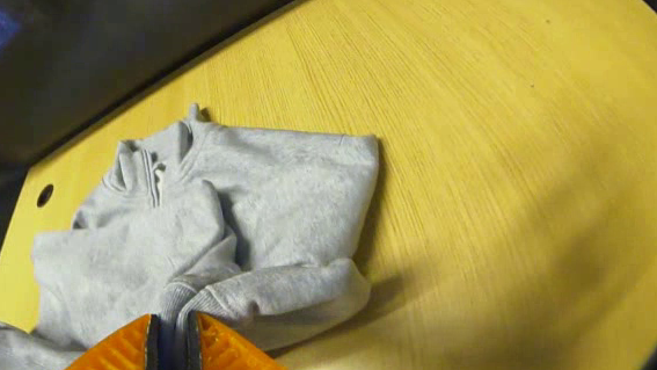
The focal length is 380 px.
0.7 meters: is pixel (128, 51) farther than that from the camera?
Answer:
no
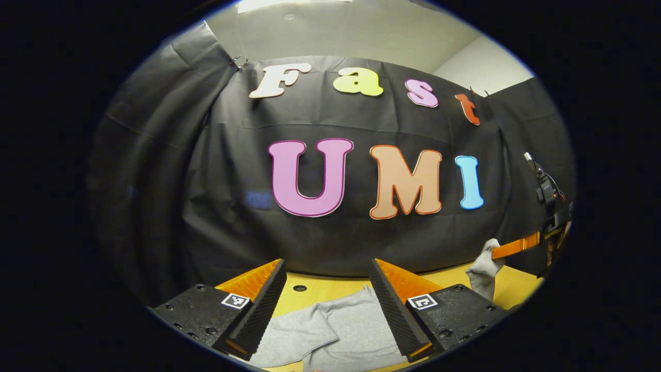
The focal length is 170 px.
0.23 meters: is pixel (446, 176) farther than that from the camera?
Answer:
yes
